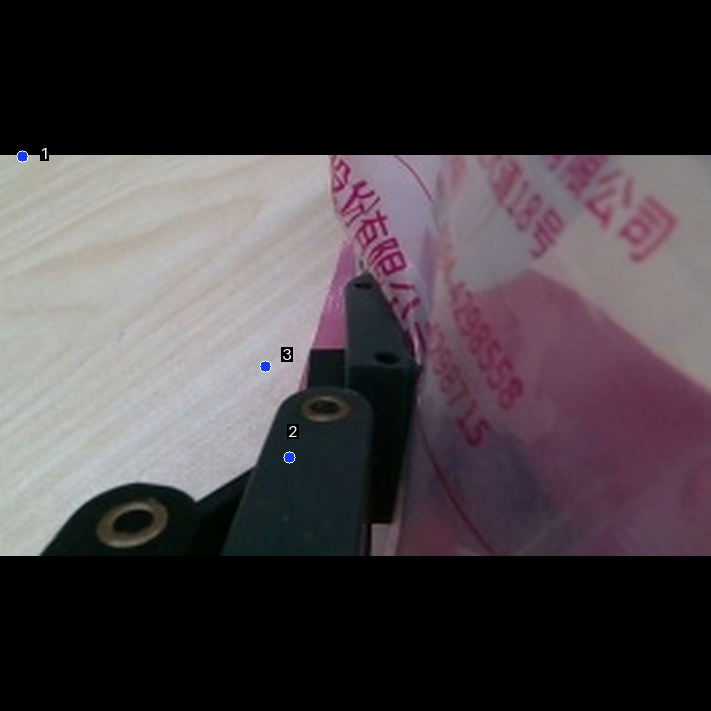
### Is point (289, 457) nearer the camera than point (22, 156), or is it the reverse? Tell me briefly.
Going with point (289, 457).

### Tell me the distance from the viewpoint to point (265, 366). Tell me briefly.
Approximately 0.144 meters.

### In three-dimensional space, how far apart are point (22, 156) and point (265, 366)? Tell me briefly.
Close to 0.114 meters.

